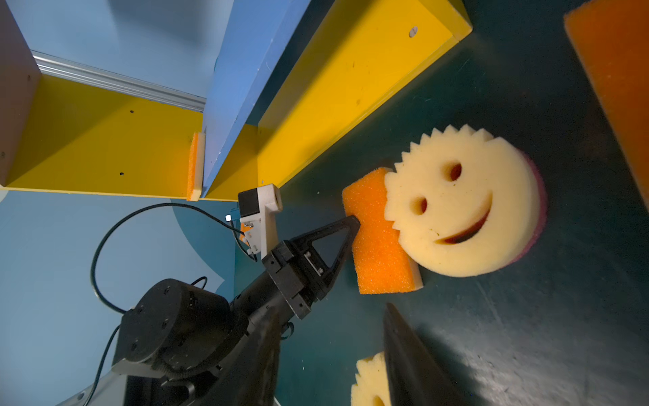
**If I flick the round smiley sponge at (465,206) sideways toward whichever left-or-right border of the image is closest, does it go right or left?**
right

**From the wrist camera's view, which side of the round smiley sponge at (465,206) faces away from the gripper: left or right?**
right

